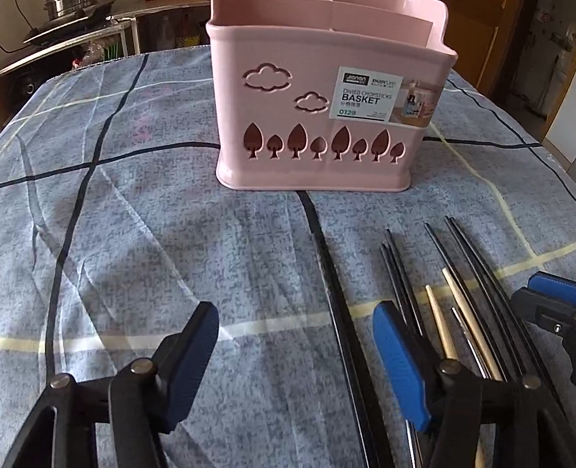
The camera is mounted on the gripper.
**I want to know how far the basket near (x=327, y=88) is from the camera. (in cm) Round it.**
15 centimeters

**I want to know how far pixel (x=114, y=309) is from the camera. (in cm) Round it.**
13 centimeters

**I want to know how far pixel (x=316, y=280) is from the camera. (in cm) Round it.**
16 centimeters

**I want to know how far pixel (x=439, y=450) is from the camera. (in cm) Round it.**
4 centimeters

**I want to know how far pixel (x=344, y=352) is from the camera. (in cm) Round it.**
13 centimeters

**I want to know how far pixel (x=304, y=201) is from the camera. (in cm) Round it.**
19 centimeters

